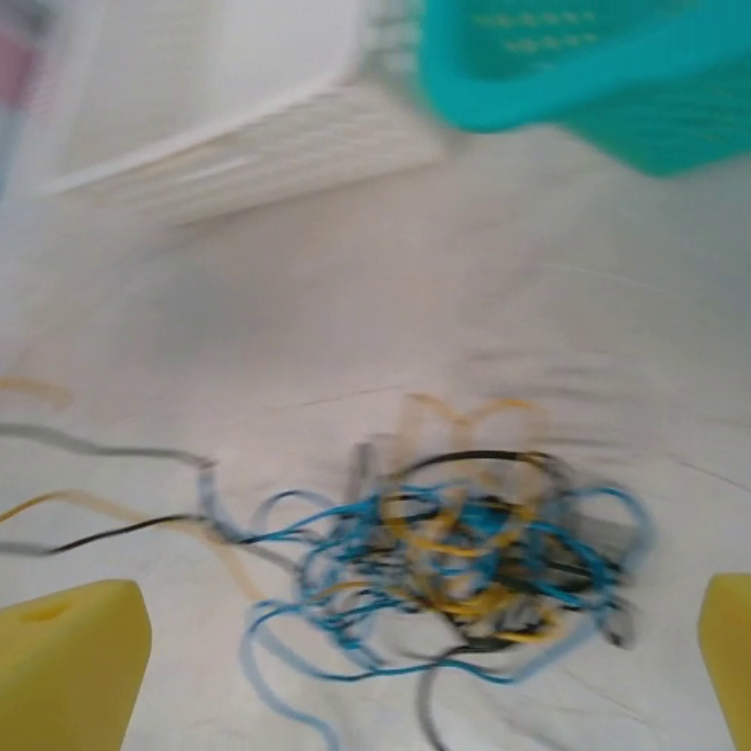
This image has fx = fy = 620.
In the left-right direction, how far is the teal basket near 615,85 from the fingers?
Right 43 mm

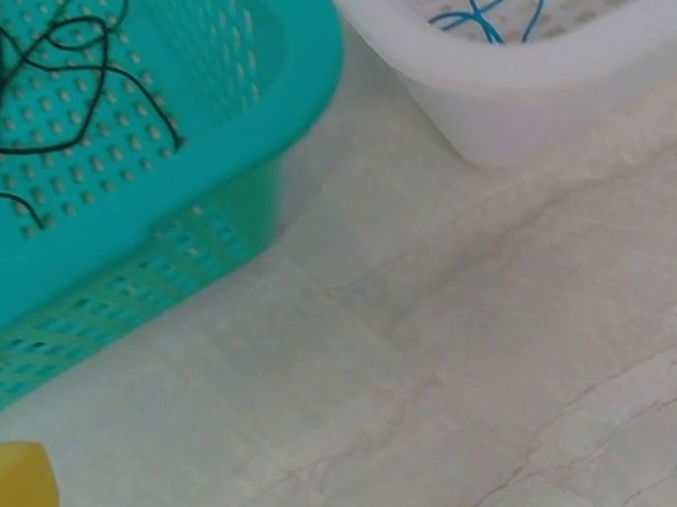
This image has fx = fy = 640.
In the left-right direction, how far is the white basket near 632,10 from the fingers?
Right 58 mm

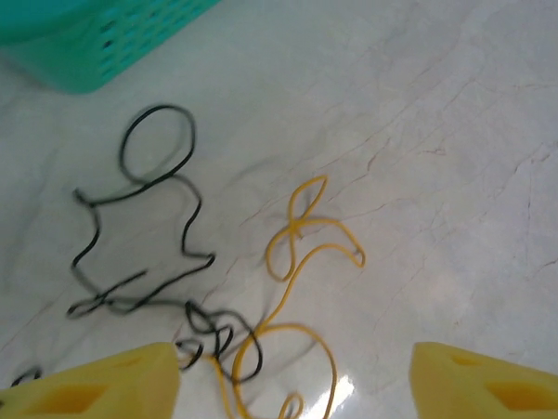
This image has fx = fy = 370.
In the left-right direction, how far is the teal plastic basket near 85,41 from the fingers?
Left 66 mm

